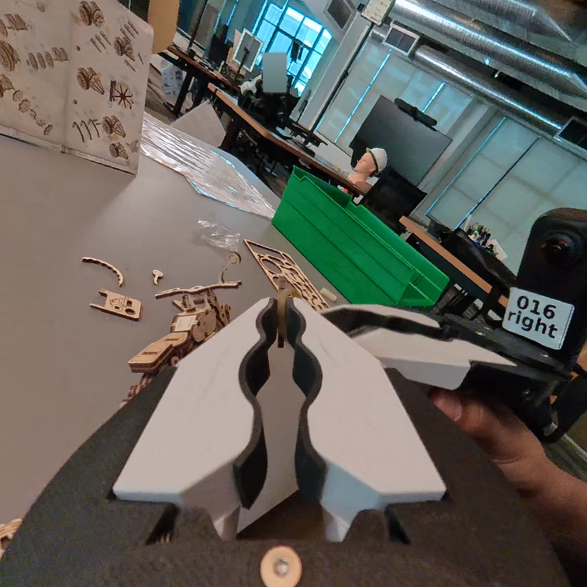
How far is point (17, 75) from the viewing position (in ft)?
1.152

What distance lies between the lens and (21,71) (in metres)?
0.353

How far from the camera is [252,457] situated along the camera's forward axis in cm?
6.8

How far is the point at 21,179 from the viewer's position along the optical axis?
312mm

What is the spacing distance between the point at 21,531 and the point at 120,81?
19.68 inches

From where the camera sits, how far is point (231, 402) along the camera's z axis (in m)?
0.081

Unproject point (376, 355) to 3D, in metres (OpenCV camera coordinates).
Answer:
(0.034, 0.028, 0.140)

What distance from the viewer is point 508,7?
422.1 centimetres

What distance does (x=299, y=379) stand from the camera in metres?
0.106

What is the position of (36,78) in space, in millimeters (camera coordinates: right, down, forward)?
(-254, -206, 365)

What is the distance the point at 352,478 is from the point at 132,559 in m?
0.040

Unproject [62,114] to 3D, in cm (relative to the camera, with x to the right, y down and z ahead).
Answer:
(-24.9, -18.6, 39.4)

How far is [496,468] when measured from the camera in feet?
0.215

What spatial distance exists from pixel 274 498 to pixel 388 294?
14.50 inches

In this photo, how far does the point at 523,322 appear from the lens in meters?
0.229
